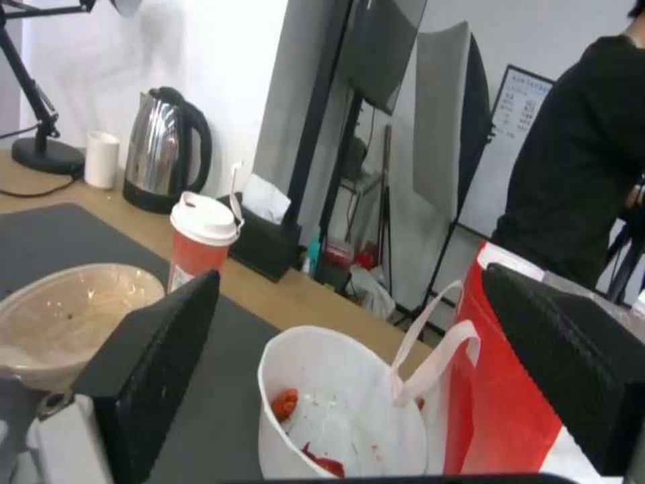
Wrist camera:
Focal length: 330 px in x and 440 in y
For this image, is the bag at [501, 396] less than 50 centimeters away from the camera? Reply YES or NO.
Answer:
YES.
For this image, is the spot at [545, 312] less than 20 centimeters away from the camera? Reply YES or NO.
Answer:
YES.
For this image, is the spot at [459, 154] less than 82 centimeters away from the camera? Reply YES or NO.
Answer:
NO.
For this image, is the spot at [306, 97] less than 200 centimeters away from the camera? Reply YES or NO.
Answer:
YES.
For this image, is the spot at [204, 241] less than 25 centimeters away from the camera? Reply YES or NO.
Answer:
NO.
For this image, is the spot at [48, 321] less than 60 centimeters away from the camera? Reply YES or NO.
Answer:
YES.
